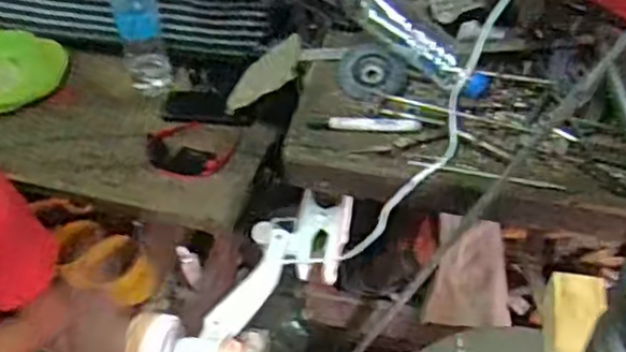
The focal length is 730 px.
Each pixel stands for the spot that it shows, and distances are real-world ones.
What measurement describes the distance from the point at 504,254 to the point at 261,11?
2.209 feet

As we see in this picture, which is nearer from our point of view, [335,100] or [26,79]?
[335,100]

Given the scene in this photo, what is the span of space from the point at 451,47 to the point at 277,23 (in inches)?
21.59

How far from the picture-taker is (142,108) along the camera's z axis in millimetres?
1401

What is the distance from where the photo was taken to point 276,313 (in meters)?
1.25

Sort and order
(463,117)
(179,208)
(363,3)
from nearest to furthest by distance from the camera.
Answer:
(463,117) → (363,3) → (179,208)

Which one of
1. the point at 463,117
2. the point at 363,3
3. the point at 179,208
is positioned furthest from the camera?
the point at 179,208

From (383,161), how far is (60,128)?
0.77 meters

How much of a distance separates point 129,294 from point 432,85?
30.41 inches

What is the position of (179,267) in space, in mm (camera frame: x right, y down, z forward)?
(-245, 170, 1372)

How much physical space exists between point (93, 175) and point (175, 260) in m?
0.23

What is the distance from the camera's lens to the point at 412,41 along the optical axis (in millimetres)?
950

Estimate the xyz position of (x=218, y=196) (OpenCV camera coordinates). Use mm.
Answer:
(-164, 37, 1292)

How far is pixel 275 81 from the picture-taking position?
4.102ft

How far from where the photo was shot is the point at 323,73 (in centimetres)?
95.9

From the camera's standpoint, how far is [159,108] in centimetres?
140.3

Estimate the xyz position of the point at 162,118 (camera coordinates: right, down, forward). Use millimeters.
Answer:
(-281, -107, 1403)

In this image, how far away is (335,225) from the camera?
0.93 metres

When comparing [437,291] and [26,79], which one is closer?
[437,291]

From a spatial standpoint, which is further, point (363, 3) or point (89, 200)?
point (89, 200)

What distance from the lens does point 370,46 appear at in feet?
3.16

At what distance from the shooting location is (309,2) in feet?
4.59

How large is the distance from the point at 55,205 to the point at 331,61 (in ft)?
2.40
